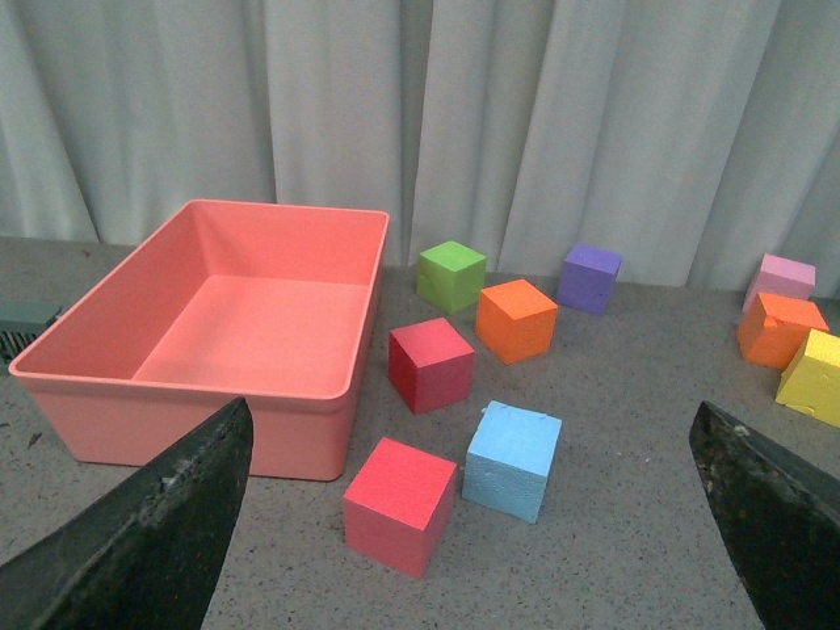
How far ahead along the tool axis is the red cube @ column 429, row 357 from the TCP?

31.3 cm

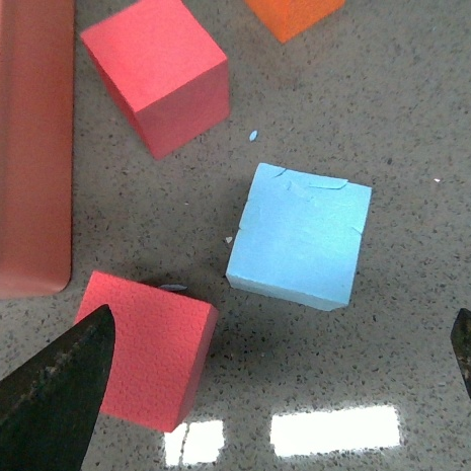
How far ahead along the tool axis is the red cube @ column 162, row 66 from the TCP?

15.9 cm

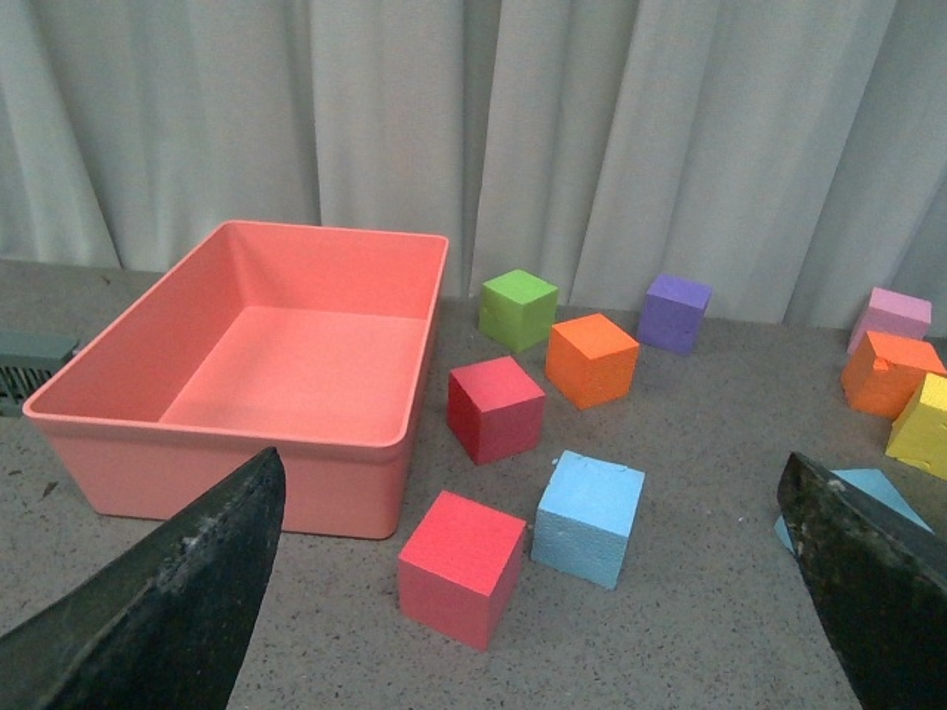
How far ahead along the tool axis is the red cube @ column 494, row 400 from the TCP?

31.3 cm

